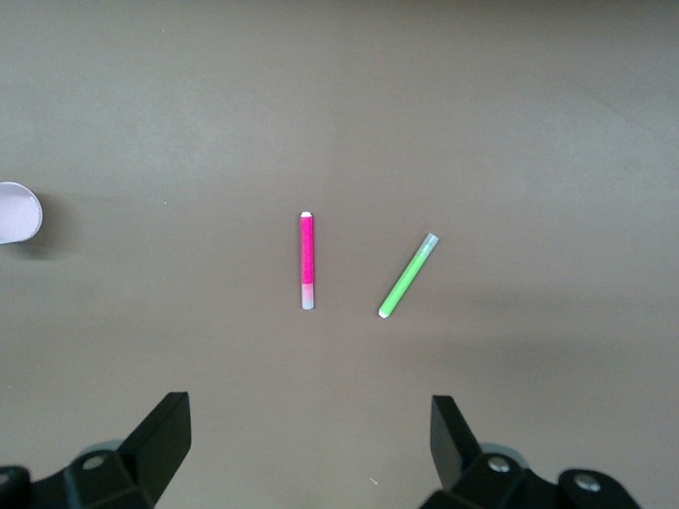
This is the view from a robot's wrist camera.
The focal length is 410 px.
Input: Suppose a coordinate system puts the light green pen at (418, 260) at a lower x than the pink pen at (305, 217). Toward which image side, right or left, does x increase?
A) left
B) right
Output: A) left
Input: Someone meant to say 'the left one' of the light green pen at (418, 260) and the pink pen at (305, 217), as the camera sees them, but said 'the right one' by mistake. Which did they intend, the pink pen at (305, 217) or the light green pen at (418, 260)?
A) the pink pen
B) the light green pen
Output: A) the pink pen
